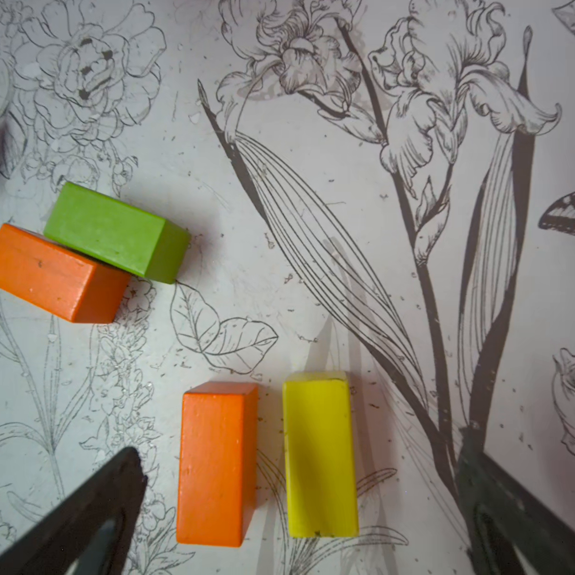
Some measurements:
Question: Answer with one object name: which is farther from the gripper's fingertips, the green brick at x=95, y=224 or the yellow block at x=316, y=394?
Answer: the green brick

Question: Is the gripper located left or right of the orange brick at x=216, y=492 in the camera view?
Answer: right

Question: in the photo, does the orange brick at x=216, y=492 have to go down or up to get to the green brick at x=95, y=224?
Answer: up

